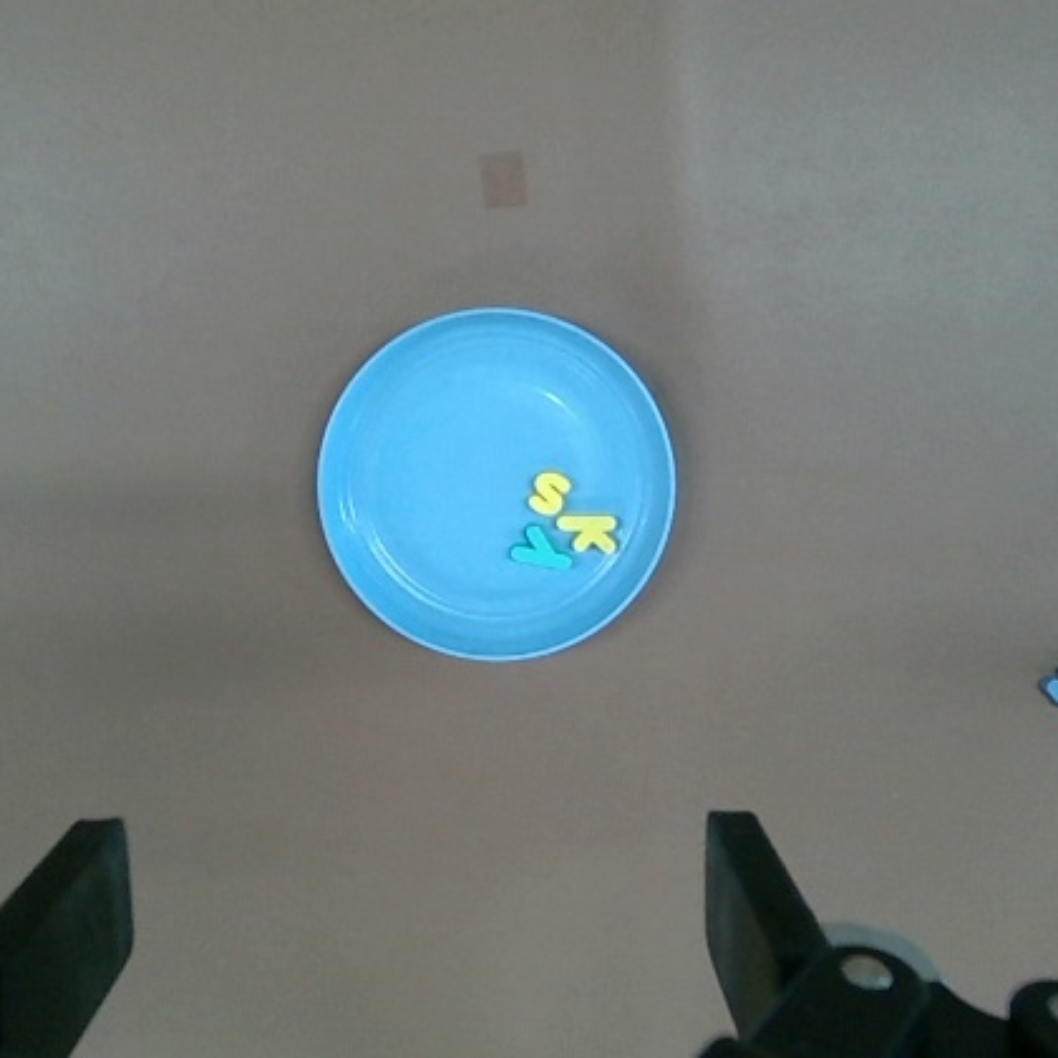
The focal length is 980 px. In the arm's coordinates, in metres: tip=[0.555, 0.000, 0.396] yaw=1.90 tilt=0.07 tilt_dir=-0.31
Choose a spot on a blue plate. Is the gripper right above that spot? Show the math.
Blue plate: pixel (497, 482)
Spot straight below the gripper: (497, 470)
Offset right in the picture: about 0.001 m
Offset up in the picture: about -0.007 m
Picture right, in the arm's axes = (cos(yaw), sin(yaw)) = (cos(1.90), sin(1.90)) = (-0.323, 0.946)
Picture up, in the arm's axes = (-sin(yaw), cos(yaw)) = (-0.946, -0.323)
Move = offset right * picture right + offset up * picture up = 0.001 * (-0.323, 0.946) + (-0.007) * (-0.946, -0.323) = (0.006, 0.003) m
Goal = tip + move = (0.555, 0.000) + (0.006, 0.003) = (0.561, 0.003) m
Length of the move = sqrt(0.006^2 + 0.003^2) = 0.007 m
Lined up (within 0.02 m)? 0.007 < 0.02, so yes
